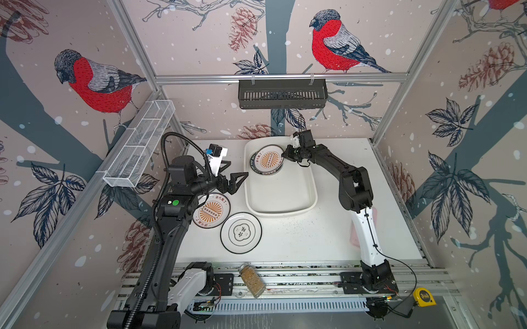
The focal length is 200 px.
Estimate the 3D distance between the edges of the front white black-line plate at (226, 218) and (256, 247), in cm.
18.3
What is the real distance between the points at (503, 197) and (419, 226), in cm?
40.7
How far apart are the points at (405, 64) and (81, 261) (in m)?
1.439
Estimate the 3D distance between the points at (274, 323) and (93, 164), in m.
0.807
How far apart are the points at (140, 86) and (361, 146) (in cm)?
119.8
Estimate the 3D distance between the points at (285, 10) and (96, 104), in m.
0.760
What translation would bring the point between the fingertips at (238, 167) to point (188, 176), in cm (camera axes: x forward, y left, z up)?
-16.0, 10.9, -1.5
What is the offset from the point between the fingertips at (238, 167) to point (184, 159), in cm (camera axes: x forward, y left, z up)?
-15.7, 12.2, 2.8
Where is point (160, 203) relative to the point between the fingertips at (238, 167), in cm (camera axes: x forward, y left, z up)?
-20.0, 16.3, -7.8
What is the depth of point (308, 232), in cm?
88.1
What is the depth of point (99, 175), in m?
0.639
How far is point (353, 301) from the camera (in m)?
0.716
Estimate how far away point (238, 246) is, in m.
0.842
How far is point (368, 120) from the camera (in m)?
1.171
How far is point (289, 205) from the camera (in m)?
0.953
